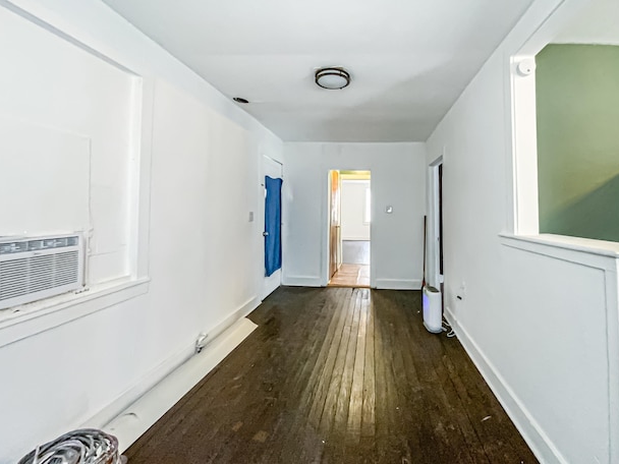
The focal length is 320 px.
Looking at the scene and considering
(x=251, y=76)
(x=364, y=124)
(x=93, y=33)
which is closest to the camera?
(x=93, y=33)

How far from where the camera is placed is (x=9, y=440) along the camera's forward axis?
1.32 metres

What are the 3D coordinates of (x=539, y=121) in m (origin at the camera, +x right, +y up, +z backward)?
(1.64, 0.79, -2.24)

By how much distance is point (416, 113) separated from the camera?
3520 millimetres

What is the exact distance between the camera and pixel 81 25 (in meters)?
1.59

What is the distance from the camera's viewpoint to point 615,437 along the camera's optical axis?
44.5 inches

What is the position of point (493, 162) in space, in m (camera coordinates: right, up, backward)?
(1.29, 0.49, -2.21)

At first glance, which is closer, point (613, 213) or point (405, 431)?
point (405, 431)

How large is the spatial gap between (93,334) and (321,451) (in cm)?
134

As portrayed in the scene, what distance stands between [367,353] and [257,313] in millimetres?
1535

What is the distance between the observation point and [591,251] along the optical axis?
1229mm

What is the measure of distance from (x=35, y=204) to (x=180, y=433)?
1365 millimetres

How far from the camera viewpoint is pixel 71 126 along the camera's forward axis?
1569 millimetres

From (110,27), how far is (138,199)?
958 millimetres

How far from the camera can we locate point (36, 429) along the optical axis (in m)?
1.43

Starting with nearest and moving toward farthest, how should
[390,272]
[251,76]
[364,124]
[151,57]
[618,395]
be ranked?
[618,395] < [151,57] < [251,76] < [364,124] < [390,272]

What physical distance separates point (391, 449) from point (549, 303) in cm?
108

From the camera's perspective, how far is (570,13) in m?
1.48

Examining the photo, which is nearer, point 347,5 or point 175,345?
point 347,5

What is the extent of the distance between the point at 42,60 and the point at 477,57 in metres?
2.58

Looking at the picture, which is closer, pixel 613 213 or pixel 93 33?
pixel 93 33

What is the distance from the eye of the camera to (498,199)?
2149mm

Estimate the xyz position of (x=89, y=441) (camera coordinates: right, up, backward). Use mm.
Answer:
(-909, -863, -1318)
